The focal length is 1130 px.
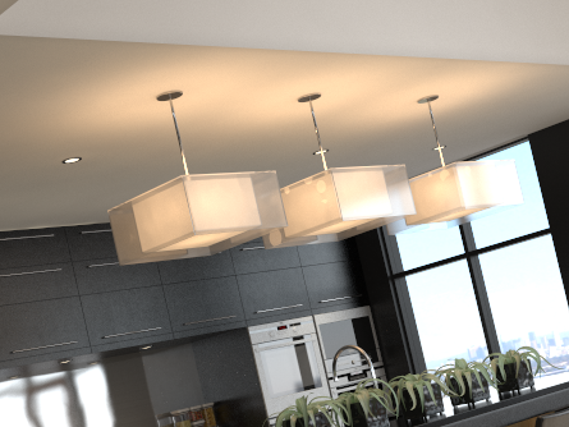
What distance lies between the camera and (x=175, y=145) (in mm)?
6083

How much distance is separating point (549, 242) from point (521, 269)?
314mm

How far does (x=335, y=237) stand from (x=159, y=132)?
1.08m

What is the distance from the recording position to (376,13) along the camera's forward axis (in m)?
5.36

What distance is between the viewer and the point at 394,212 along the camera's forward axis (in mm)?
5534

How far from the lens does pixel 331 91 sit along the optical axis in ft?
18.8

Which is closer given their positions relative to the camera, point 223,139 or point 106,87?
point 106,87

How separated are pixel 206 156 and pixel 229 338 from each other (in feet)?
8.04

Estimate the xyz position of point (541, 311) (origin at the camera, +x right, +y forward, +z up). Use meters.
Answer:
(1.91, 8.46, -0.73)

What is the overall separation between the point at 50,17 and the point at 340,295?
554 centimetres

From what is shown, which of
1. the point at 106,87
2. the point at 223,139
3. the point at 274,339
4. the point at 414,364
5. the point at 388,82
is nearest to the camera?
the point at 106,87

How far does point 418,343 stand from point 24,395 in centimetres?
330

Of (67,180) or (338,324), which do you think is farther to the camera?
(338,324)

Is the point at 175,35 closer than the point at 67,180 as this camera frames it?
Yes

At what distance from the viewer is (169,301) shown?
316 inches

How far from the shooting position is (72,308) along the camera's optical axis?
7458mm

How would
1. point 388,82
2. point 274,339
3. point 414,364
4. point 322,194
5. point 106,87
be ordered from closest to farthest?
point 106,87, point 322,194, point 388,82, point 274,339, point 414,364

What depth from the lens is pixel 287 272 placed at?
8.92 metres

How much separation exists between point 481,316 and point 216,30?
4780 mm

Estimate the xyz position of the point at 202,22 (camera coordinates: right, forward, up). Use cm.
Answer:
(-33, 457, 75)

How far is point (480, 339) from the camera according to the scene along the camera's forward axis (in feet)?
29.0

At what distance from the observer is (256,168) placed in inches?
284

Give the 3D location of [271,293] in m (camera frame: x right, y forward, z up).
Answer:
(-0.10, 8.74, -0.62)
